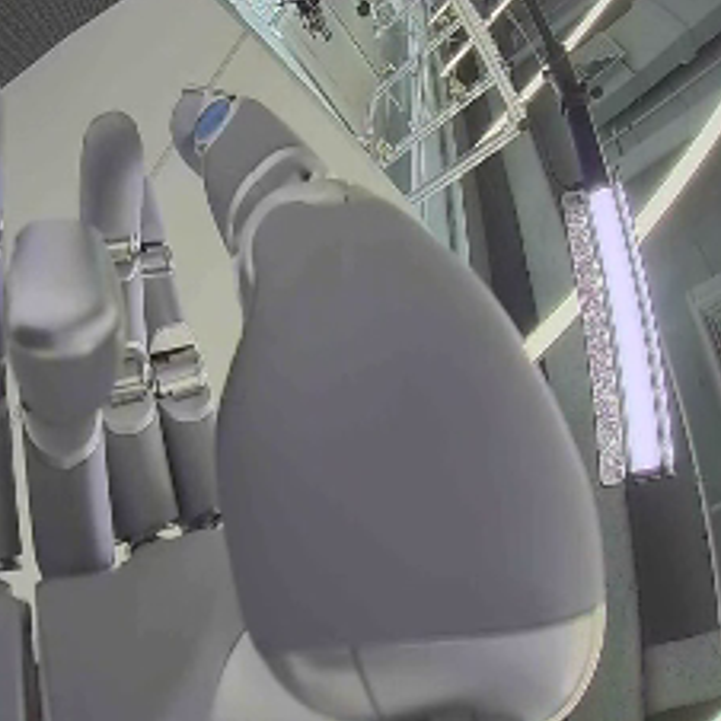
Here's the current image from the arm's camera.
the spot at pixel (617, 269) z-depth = 62.6 cm
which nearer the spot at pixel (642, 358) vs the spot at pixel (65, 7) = the spot at pixel (65, 7)
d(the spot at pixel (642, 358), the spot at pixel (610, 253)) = 13.8 cm
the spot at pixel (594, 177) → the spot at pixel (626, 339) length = 21.7 cm
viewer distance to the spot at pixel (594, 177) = 65.5 cm
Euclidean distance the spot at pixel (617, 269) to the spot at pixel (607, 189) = 10.8 cm
